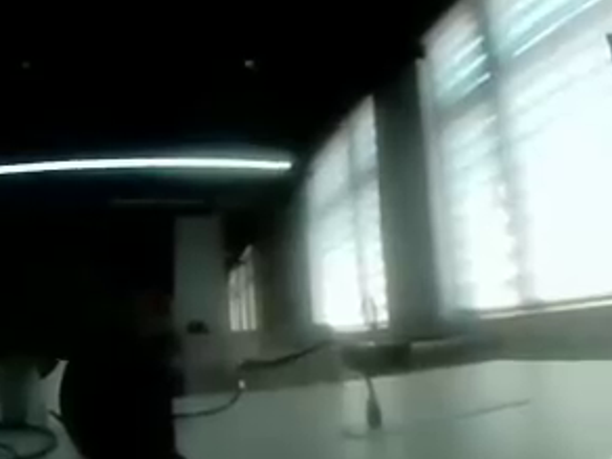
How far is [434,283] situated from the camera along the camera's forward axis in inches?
100.95

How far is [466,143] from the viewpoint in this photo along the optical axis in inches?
91.62

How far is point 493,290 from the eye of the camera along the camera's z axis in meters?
2.05

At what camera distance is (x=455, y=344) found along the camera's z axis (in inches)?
89.91

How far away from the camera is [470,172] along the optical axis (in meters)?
2.28

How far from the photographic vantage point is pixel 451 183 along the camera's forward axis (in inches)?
96.65

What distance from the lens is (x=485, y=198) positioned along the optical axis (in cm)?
216.2
